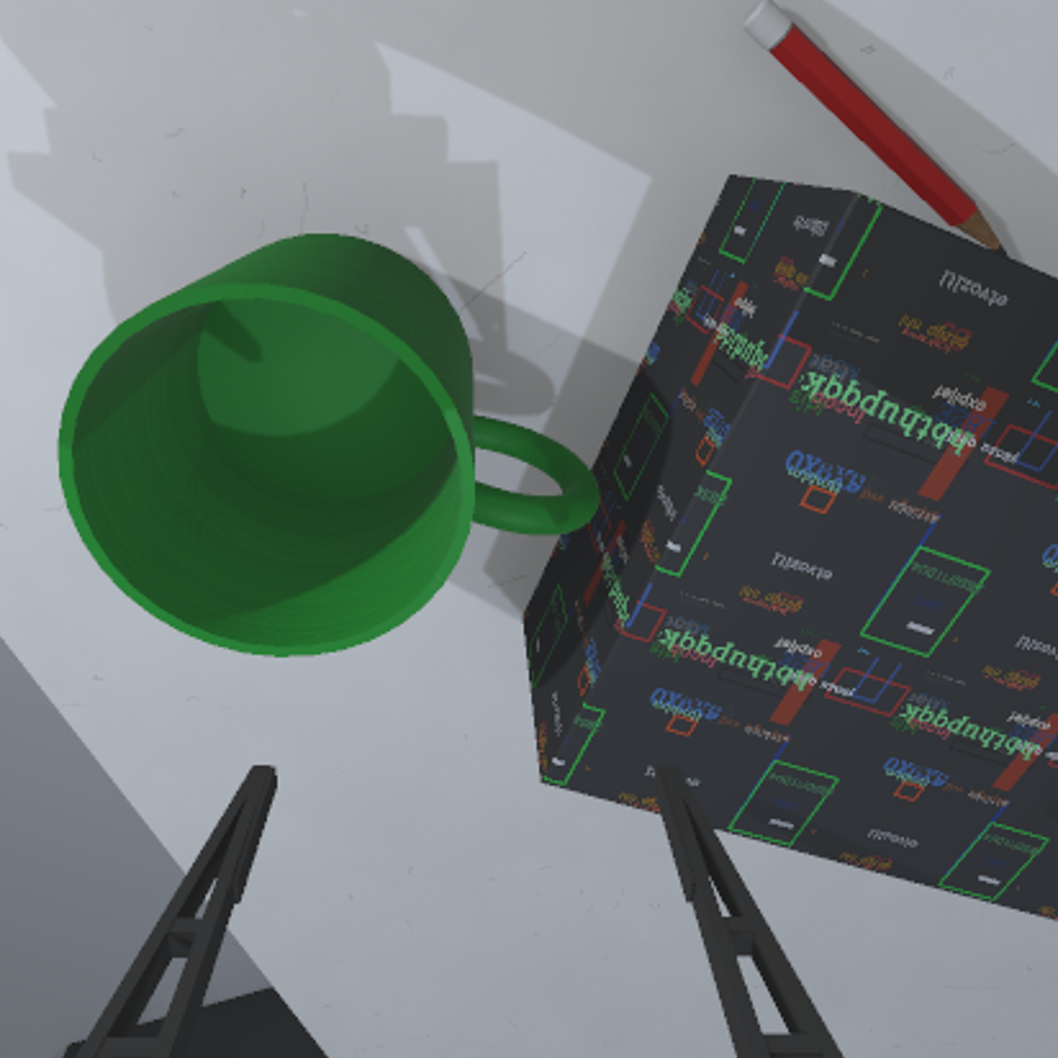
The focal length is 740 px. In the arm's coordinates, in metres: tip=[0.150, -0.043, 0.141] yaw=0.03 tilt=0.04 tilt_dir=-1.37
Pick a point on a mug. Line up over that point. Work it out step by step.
Mug: at (294, 450)
Where the gripper would land: (467, 467)
Offset right in the picture ~ -0.058 m
Offset up in the picture ~ 0.008 m
Picture right, in the arm's axes = (cos(yaw), sin(yaw)) = (cos(0.03), sin(0.03)) = (1.000, 0.030)
Picture up, in the arm's axes = (-sin(yaw), cos(yaw)) = (-0.030, 1.000)
Move = offset right * picture right + offset up * picture up = -0.058 * (1.000, 0.030) + 0.008 * (-0.030, 1.000) = (-0.058, 0.006) m
New position = tip + move = (0.150, -0.043) + (-0.058, 0.006) = (0.092, -0.037) m
Length of the move = sqrt((-0.058)**2 + 0.006**2) = 0.058 m
Already lined up (within 0.02 m)? 0.058 >= 0.02, so no
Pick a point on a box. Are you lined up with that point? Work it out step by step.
Box: at (933, 568)
Where the gripper would land: (467, 467)
Offset right in the picture ~ 0.113 m
Offset up in the picture ~ 0.010 m (as if seen from straight overhead; perspective puts the point's pixel below the landing spot)
Picture right, in the arm's axes = (cos(yaw), sin(yaw)) = (cos(0.03), sin(0.03)) = (1.000, 0.030)
Picture up, in the arm's axes = (-sin(yaw), cos(yaw)) = (-0.030, 1.000)
Move = offset right * picture right + offset up * picture up = 0.113 * (1.000, 0.030) + 0.010 * (-0.030, 1.000) = (0.113, 0.013) m
New position = tip + move = (0.150, -0.043) + (0.113, 0.013) = (0.263, -0.030) m
Length of the move = sqrt(0.113**2 + 0.013**2) = 0.114 m
Lined up (within 0.02 m)? 0.114 >= 0.02, so no
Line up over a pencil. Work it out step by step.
Pencil: at (866, 119)
Where the gripper would land: (467, 467)
Offset right in the picture ~ 0.110 m
Offset up in the picture ~ 0.112 m
Picture right, in the arm's axes = (cos(yaw), sin(yaw)) = (cos(0.03), sin(0.03)) = (1.000, 0.030)
Picture up, in the arm's axes = (-sin(yaw), cos(yaw)) = (-0.030, 1.000)
Move = offset right * picture right + offset up * picture up = 0.110 * (1.000, 0.030) + 0.112 * (-0.030, 1.000) = (0.107, 0.115) m
New position = tip + move = (0.150, -0.043) + (0.107, 0.115) = (0.257, 0.072) m
Length of the move = sqrt(0.107**2 + 0.115**2) = 0.157 m
Already lined up (within 0.02 m)? 0.157 >= 0.02, so no
